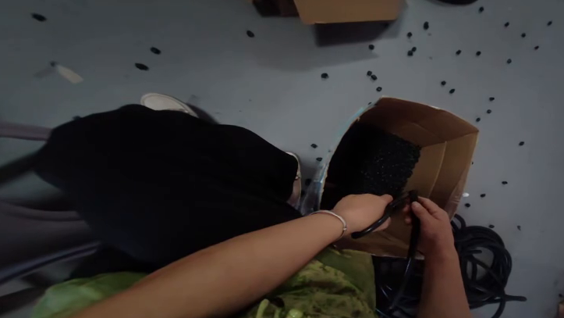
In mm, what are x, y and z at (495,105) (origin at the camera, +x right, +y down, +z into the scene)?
(846, -315, 817)

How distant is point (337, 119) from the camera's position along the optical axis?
2.719 feet

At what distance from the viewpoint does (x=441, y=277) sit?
291mm

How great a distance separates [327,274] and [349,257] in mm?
54

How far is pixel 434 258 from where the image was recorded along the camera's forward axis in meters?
0.314

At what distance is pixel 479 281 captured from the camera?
28.59 inches

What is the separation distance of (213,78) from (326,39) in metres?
0.378

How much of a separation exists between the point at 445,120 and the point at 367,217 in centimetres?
38.3

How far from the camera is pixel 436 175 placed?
58.1cm

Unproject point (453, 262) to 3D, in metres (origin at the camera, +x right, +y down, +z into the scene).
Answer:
(0.248, 0.211, 0.301)

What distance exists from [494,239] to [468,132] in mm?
694

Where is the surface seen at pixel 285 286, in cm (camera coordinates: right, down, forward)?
(0.2, 18.1, 27.2)

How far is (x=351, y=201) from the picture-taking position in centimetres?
36.2

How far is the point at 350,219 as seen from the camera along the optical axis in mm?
319

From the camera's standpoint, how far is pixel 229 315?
0.210 m

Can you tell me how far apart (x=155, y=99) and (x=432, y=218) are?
721 millimetres

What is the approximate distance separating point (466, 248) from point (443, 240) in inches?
23.72

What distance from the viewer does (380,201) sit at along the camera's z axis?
357 mm
